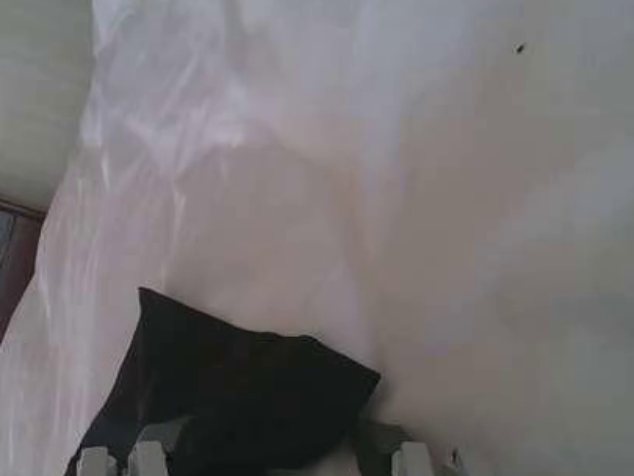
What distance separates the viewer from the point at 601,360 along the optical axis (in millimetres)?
145

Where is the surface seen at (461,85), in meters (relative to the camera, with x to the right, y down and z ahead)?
(0.044, -0.047, 0.203)

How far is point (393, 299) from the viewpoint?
21.2 centimetres

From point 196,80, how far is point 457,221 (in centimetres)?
35.5

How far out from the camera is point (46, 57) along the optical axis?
122.47 inches

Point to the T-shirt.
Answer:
[249, 378]

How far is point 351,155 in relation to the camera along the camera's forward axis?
25.3 cm

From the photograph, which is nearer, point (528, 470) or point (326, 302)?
point (528, 470)

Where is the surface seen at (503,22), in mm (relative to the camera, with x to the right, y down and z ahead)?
(54, -63, 195)

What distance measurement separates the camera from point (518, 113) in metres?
0.18

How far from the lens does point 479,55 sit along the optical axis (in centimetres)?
20.0

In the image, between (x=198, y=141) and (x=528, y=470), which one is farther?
(x=198, y=141)

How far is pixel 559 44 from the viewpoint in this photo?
0.17 metres

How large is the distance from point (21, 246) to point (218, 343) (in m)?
2.76

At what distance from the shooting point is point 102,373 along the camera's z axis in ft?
1.52

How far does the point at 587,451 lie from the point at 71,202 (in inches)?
37.67

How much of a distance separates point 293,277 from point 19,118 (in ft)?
10.68

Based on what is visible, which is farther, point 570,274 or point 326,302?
point 326,302
